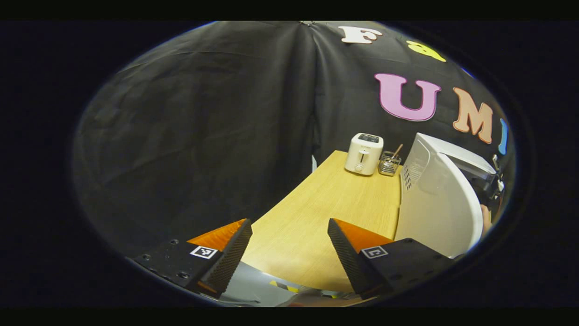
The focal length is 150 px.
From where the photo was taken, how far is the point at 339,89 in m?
0.639

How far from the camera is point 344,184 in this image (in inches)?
19.30

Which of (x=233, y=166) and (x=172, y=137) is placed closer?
(x=172, y=137)

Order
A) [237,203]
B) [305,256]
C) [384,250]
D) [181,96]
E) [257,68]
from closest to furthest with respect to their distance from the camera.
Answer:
1. [384,250]
2. [305,256]
3. [181,96]
4. [257,68]
5. [237,203]

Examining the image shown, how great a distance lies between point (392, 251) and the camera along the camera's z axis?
0.195 feet

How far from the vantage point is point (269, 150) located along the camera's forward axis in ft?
2.032

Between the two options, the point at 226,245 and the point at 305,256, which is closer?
the point at 226,245

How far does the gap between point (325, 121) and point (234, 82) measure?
486 mm

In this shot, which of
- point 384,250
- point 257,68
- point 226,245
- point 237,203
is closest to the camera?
point 384,250

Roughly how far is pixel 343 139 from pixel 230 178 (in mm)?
587

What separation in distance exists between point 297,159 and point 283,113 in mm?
288

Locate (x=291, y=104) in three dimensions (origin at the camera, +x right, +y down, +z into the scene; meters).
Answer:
(0.010, -0.299, 0.626)

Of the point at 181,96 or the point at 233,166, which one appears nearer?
the point at 181,96

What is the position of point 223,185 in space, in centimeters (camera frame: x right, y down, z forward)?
(-24.7, 9.4, 51.4)

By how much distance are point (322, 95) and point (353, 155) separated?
392mm

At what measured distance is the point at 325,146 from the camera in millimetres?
794

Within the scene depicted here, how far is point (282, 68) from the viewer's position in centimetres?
51.9

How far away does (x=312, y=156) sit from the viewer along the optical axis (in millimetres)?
885

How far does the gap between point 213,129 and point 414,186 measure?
2.111 feet

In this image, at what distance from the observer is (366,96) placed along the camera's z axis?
1.928ft

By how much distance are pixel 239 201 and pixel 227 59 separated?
2.087 ft

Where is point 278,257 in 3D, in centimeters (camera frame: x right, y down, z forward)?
(-2.2, 21.0, 23.7)

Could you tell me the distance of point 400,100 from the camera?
1.600ft
